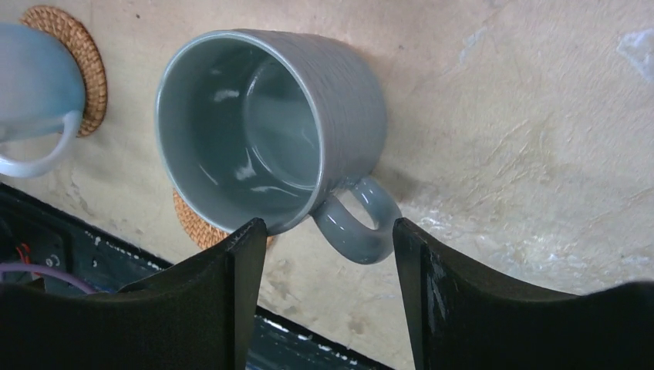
Relative to the mug at pixel column 271, row 123, is the cork coaster at pixel column 46, row 18 on the left or the right in the image? left
To place the cork coaster at pixel column 46, row 18 at the mug at pixel column 271, row 123, would a person move it down or up in the picture? down
